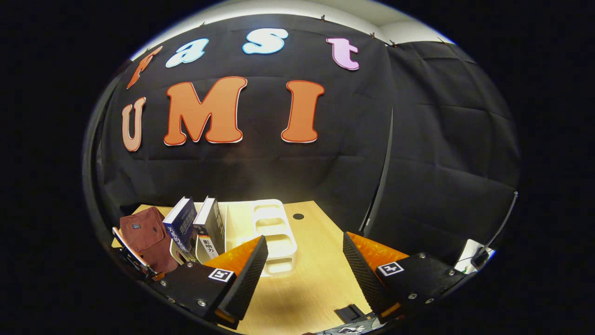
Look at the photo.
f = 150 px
Q1. depth of the bookshelf at pixel column 272, row 230
[A] 27.9 in [B] 53.6 in [C] 14.5 in [D] 103.2 in
A1. C

Q2. depth of the point at column 227, row 140
[A] 11.6 in [B] 20.6 in
A2. B

Q3. depth of the point at column 314, row 158
[A] 27.0 in [B] 16.6 in
A3. A

Q4. depth of the point at column 283, row 111
[A] 5.3 in [B] 43.3 in [C] 21.5 in [D] 10.7 in
A4. C

Q5. depth of the point at column 312, row 92
[A] 12.4 in [B] 21.2 in
A5. B

Q6. depth of the point at column 222, row 157
[A] 31.6 in [B] 21.7 in [C] 14.8 in [D] 46.1 in
A6. B

Q7. distance camera the point at column 248, row 247
[A] 3.1 in [B] 6.9 in [C] 2.0 in [D] 4.6 in
A7. D

Q8. Estimate the distance between the camera and the point at column 345, row 183.
[A] 62.4 in [B] 122.5 in [C] 240.4 in [D] 31.8 in
A8. D

